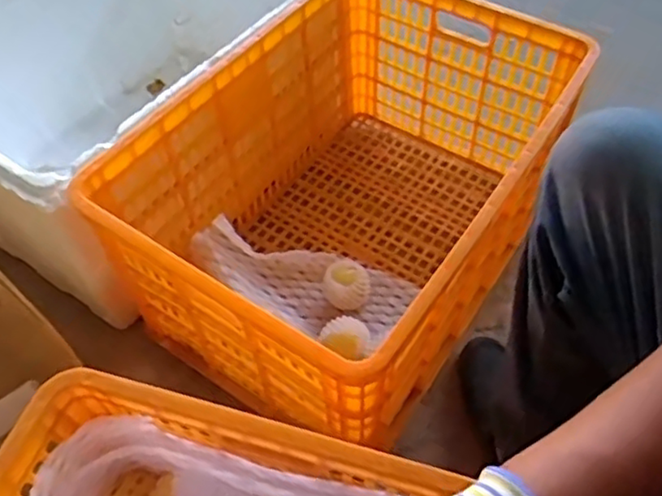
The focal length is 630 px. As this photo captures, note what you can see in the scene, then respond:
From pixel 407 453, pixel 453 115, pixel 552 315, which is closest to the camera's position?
pixel 552 315

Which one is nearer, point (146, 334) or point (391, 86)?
point (146, 334)

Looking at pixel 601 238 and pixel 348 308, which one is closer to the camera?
pixel 601 238

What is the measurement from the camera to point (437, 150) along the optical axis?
1116 mm

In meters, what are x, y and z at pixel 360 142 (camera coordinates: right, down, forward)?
(0.057, -0.193, 1.135)

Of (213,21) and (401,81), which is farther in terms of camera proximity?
(213,21)

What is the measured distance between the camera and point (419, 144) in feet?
3.712

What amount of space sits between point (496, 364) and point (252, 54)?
53.3 centimetres

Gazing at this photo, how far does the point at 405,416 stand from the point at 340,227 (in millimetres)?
321

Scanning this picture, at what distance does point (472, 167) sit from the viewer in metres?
1.101

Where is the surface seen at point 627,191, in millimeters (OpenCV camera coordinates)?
(230, -44, 474)

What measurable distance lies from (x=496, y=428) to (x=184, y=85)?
568mm

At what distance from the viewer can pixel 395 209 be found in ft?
3.429

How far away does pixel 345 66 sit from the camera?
3.454 feet

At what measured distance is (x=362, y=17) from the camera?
1.007 metres

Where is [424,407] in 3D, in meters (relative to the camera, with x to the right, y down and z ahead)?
(0.133, 0.222, 0.881)

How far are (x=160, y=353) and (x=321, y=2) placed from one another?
1.859ft

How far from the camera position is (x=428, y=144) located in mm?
1127

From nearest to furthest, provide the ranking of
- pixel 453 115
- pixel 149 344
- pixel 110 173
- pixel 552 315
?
pixel 552 315
pixel 110 173
pixel 149 344
pixel 453 115

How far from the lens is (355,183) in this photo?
1.080 meters

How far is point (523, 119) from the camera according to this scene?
964mm

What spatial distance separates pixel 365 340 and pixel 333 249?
200mm

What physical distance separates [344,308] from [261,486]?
0.379 m
